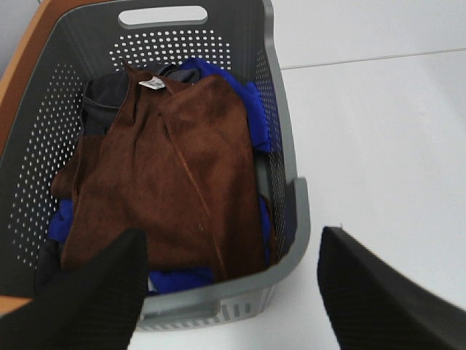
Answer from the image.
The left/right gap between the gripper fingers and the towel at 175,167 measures 6 cm to the left.
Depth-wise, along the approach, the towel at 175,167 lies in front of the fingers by 25 cm.
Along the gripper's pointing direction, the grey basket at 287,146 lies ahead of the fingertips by 20 cm.
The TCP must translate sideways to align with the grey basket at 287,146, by 5 cm to the right.
